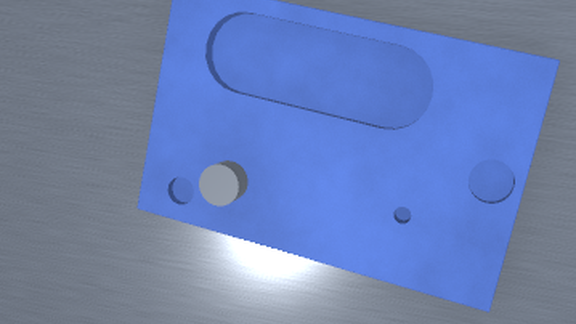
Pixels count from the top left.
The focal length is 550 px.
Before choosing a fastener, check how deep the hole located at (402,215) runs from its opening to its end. 0.8 centimeters
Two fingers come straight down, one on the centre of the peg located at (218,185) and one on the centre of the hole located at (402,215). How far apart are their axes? 10.1 centimeters
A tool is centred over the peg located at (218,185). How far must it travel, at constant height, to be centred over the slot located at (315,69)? 8.1 centimeters
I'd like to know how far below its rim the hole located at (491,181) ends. 0.5 centimeters
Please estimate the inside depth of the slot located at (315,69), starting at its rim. 0.9 centimeters
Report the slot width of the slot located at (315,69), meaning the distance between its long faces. 4.5 centimeters
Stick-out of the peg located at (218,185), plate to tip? 1.4 centimeters
